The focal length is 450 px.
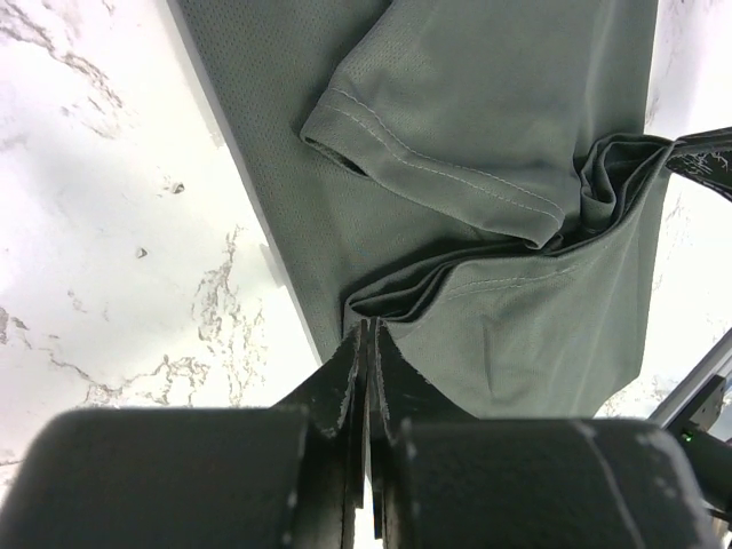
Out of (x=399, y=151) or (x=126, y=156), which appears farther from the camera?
(x=399, y=151)

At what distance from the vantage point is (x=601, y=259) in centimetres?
22.9

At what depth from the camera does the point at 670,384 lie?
43.5 centimetres

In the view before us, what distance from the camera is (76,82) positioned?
11.6 centimetres

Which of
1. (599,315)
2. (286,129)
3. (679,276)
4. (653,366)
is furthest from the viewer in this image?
(653,366)

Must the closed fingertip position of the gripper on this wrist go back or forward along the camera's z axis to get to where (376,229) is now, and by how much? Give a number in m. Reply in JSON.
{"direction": "forward", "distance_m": 0.027}

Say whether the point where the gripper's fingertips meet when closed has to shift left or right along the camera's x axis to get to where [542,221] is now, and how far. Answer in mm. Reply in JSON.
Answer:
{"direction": "right", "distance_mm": 69}

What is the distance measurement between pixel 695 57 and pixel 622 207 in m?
0.152

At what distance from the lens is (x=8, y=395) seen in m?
0.128

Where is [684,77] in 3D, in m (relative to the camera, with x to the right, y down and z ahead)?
(0.196, -0.125, 0.278)

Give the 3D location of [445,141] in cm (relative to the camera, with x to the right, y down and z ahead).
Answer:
(2.8, -5.3, 17.4)

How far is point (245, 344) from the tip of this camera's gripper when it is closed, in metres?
0.049

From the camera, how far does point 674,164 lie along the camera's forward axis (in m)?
0.227

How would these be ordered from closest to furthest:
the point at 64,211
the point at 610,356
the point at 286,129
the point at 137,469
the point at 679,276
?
the point at 137,469 → the point at 64,211 → the point at 286,129 → the point at 610,356 → the point at 679,276

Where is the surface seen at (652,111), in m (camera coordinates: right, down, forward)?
(0.170, -0.100, 0.270)

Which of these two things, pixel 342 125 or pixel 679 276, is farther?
pixel 679 276

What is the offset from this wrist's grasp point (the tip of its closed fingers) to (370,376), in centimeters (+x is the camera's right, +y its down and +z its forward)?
(0.1, 0.3, -5.2)

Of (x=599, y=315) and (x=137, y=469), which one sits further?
(x=599, y=315)

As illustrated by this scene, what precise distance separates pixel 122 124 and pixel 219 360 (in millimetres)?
83

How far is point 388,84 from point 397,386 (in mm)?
106

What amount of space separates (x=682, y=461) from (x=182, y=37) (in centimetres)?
14.5

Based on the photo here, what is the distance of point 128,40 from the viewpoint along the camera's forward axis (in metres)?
0.119

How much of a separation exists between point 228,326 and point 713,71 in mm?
347

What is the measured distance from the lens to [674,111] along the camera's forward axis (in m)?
0.284

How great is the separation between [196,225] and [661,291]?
1.178 ft

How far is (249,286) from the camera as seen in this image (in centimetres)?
16.0

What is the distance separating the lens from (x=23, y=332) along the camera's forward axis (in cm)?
12.6
